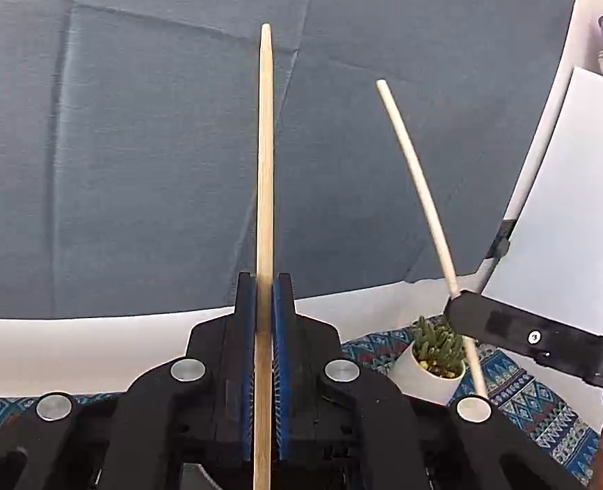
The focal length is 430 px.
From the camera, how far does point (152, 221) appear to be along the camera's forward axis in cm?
38.7

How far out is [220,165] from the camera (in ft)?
1.29

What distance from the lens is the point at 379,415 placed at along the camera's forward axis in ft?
0.24

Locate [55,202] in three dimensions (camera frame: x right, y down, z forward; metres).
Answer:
(-0.209, -0.031, 0.323)

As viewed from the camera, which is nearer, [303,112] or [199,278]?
[303,112]

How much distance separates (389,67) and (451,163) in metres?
0.22

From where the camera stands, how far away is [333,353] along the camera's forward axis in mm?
96

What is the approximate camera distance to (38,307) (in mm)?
371

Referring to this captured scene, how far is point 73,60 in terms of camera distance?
10.51 inches

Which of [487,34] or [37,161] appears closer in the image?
[37,161]

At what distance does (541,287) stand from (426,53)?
1.967 feet

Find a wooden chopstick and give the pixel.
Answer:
(263, 215)

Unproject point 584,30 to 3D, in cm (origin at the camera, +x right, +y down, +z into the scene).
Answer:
(61.4, -41.4, 67.3)

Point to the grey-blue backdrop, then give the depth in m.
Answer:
(53, 6), 0.236 m

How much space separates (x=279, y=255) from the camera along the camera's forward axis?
50.3cm

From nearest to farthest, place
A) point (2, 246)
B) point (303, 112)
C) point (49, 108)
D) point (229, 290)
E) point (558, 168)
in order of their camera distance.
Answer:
point (49, 108), point (2, 246), point (303, 112), point (229, 290), point (558, 168)

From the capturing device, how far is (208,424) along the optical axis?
0.243 feet

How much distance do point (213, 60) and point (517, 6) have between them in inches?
19.11

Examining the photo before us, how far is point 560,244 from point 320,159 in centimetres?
61.5
